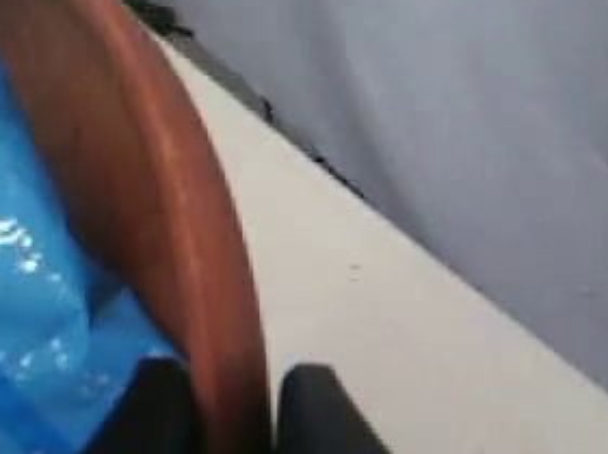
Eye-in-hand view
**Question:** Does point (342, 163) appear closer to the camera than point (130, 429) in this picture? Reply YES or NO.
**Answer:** NO

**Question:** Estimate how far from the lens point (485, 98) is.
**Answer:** approximately 89.7 centimetres

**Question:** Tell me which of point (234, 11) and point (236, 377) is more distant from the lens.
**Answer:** point (234, 11)

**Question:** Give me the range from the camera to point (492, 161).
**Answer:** approximately 93.1 centimetres

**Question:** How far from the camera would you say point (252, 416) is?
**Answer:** approximately 11.4 centimetres

